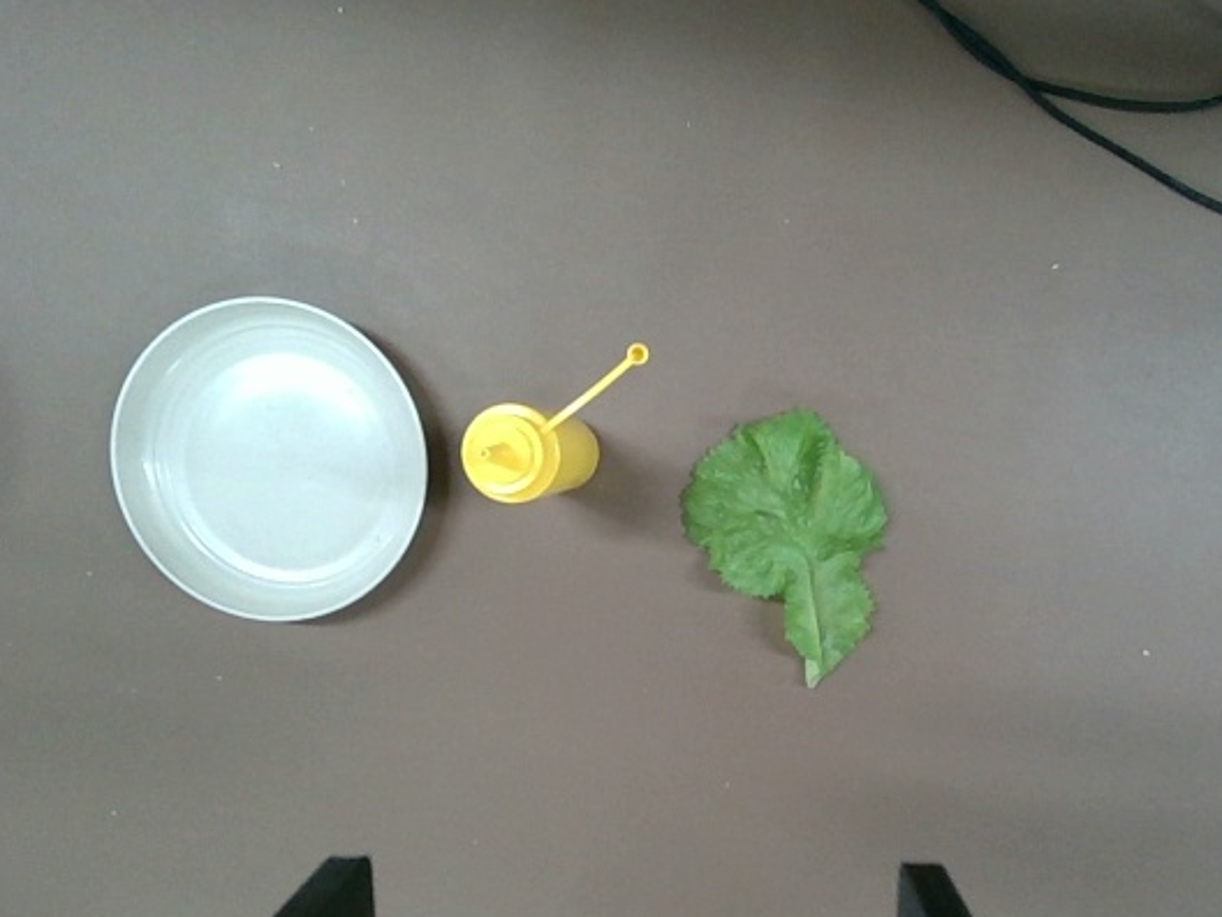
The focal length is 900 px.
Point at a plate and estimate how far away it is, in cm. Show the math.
Location: (267, 436)
Opposite edges: (152, 342), (385, 575)
Size in the image = √((385 - 152)² + (575 - 342)²) = 330 px
True size ≈ 20.0 cm
Distance = focal length × true size / size in the image = 900 × 20.0 / 330 = 54.5 cm
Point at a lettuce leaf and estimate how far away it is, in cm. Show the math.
Location: (785, 512)
Opposite edges: (725, 441), (870, 615)
Size in the image = √((870 - 725)² + (615 - 441)²) = 226 px
True size ≈ 14.2 cm
Distance = focal length × true size / size in the image = 900 × 14.2 / 226 = 56.5 cm
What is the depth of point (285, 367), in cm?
55.8
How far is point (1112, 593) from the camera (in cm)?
56.5
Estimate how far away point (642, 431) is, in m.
0.56
